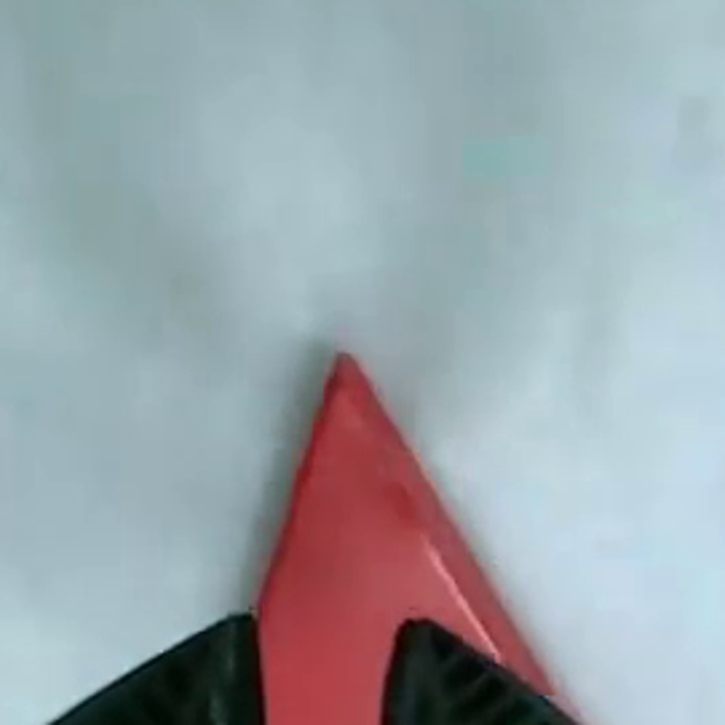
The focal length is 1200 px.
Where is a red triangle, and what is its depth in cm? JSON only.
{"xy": [362, 509], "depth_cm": 13.4}
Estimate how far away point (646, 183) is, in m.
0.115
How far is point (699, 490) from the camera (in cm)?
13.2
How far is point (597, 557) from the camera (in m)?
0.139
